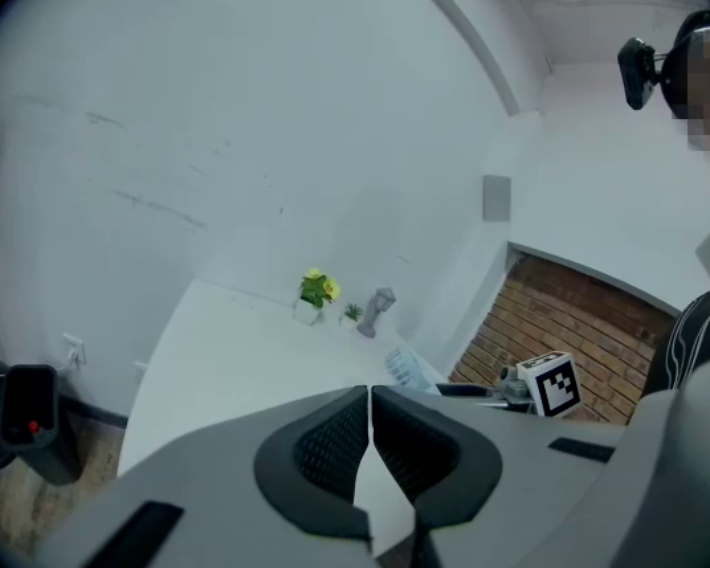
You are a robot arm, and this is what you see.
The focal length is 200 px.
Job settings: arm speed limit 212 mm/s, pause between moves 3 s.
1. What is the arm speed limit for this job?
212 mm/s
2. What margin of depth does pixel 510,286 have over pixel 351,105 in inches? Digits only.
16.1
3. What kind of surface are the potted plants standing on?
A white tabletop
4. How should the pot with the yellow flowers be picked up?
Grip it gently by the pot and keep it upright, without squeezing the flowers or leaves.
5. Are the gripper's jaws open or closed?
Closed or nearly closed
